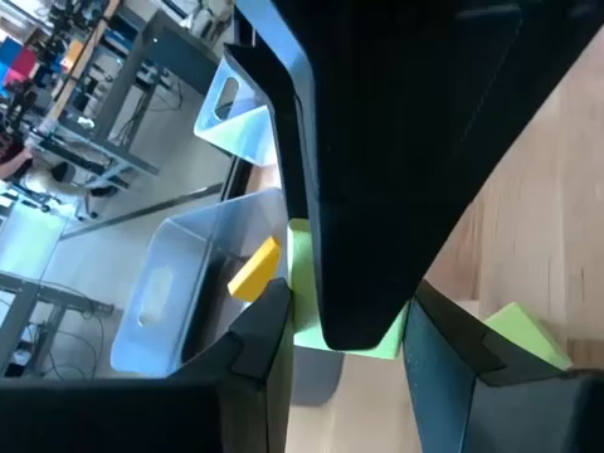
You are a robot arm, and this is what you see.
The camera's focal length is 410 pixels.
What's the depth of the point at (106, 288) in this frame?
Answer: That's 3.107 metres.
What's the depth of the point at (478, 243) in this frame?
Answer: That's 0.249 metres.
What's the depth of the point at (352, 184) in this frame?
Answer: That's 0.061 metres.
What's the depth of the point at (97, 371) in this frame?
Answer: That's 2.699 metres.
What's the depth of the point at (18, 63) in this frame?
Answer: That's 2.919 metres.
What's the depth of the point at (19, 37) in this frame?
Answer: That's 3.136 metres.
